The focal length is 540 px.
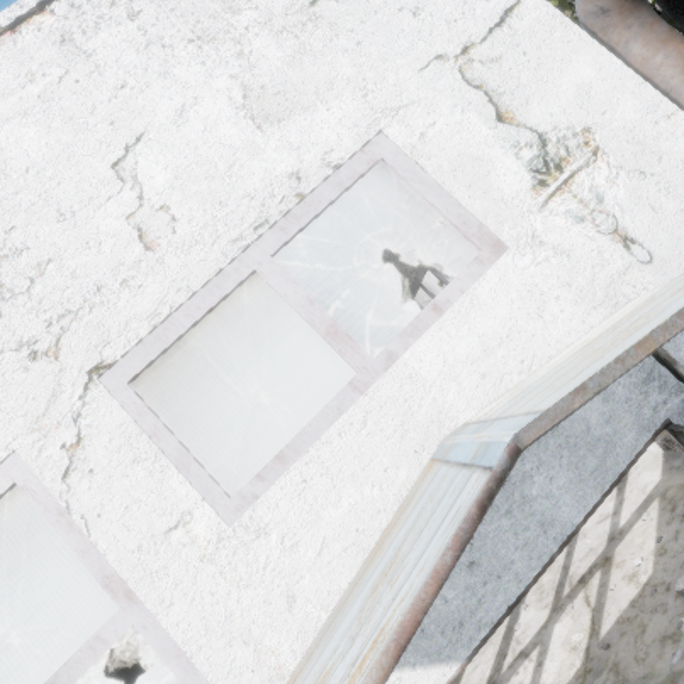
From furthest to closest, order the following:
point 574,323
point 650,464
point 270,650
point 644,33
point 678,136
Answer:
point 650,464 > point 644,33 > point 678,136 > point 574,323 > point 270,650

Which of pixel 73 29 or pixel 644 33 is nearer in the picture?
pixel 73 29

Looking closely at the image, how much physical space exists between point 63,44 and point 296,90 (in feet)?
6.07

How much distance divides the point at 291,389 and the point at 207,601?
18.5 metres

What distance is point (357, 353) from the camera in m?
3.78

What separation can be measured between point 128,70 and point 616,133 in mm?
3823

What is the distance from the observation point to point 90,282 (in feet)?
12.7

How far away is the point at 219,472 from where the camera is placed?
843 inches

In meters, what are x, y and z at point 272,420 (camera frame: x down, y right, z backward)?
(3.00, -2.68, -21.75)

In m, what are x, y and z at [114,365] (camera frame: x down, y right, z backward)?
(0.15, -1.53, -3.79)

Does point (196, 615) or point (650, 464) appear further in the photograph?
point (650, 464)

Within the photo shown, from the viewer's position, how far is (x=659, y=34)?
15.3ft

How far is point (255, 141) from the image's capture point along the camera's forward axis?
13.3 ft

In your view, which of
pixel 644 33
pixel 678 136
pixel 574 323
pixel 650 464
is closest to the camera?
pixel 574 323

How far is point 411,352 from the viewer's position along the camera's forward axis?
3.74m

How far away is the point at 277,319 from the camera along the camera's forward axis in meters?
13.2

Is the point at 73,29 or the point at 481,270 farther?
the point at 73,29

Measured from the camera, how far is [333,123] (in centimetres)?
407

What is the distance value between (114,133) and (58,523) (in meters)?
2.75

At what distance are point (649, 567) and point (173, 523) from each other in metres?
5.89

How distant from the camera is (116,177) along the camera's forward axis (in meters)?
4.00

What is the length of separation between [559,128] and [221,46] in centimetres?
272

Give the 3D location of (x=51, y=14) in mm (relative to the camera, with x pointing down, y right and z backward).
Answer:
(-2600, -2286, -4265)
